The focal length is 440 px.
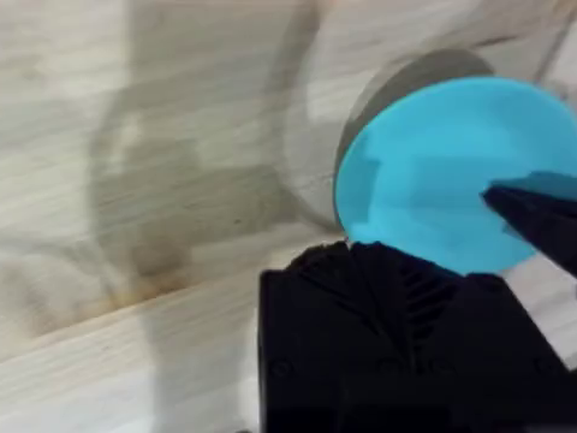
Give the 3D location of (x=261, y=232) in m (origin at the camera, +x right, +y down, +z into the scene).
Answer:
(-0.014, 0.008, 0.227)

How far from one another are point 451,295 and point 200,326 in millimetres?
140

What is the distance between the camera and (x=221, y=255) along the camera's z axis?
0.225m

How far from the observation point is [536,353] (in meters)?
0.140

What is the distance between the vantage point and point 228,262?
0.752 ft

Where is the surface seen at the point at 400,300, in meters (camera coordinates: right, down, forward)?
(0.040, 0.030, 0.160)

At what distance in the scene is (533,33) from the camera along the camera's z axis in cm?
23.3

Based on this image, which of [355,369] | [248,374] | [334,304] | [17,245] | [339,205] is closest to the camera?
[355,369]

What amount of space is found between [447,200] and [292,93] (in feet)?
0.346

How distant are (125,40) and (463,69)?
0.163 m

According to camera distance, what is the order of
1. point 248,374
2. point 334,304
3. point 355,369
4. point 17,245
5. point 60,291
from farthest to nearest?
point 248,374
point 60,291
point 17,245
point 334,304
point 355,369

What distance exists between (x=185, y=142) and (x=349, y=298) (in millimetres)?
93

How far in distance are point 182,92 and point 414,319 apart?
0.121 m

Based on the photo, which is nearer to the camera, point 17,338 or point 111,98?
point 111,98

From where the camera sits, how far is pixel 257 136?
197 millimetres

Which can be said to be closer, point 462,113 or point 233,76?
point 233,76

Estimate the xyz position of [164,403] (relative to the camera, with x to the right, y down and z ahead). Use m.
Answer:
(-0.078, 0.117, 0.267)

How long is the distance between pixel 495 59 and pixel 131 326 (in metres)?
0.232

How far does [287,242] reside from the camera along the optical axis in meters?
0.239

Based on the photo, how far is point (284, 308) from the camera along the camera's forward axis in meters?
0.147

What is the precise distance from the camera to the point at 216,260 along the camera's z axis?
22.5 centimetres

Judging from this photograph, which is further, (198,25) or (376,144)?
(376,144)

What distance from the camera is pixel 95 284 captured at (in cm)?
20.2
